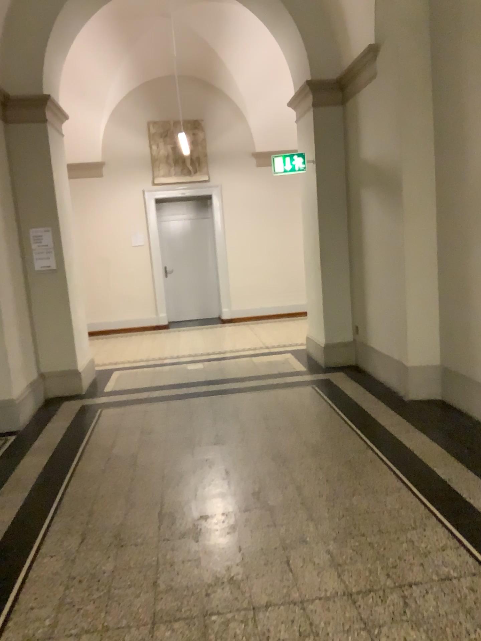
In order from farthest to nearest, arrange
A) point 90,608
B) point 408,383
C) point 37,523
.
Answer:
point 408,383 > point 37,523 > point 90,608

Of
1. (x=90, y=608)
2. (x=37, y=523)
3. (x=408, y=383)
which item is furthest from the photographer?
(x=408, y=383)

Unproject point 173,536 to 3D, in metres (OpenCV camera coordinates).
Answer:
(-0.34, 1.13, 2.72)

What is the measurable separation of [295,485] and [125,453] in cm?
133

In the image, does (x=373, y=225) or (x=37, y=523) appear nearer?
(x=37, y=523)

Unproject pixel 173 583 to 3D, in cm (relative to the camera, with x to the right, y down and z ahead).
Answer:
(-29, 118, 235)

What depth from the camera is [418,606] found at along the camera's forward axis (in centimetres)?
210

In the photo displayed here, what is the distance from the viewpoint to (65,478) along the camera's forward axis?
138 inches

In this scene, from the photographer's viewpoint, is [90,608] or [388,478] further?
[388,478]

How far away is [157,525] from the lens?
9.29ft

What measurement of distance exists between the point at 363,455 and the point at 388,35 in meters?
3.37

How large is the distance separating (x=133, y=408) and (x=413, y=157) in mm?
3204

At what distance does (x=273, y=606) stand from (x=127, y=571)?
0.71m

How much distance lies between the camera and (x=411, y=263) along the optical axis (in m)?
4.46

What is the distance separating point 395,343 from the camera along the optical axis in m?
4.73

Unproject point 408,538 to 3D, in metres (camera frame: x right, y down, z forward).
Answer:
(0.80, 1.07, 2.55)

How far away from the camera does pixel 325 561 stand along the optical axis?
242 centimetres

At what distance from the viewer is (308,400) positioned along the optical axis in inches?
185

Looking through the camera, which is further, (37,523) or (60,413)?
(60,413)

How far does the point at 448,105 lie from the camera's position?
13.0ft

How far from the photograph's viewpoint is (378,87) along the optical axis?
464 cm

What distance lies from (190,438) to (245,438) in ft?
1.38

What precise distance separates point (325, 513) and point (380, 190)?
9.73 ft
